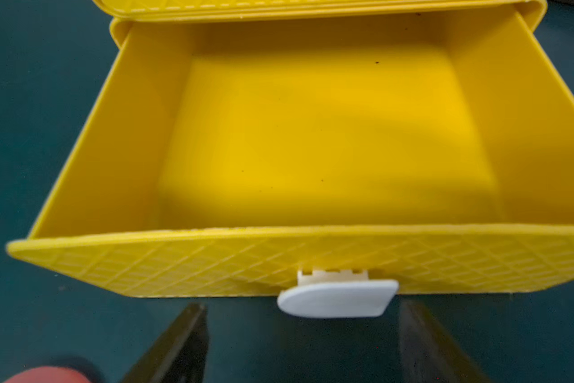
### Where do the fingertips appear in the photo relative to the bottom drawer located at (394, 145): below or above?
In the photo, the fingertips are below the bottom drawer located at (394, 145).

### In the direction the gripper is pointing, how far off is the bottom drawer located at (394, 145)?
9.9 centimeters more.

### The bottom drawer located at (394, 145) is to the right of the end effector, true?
Yep

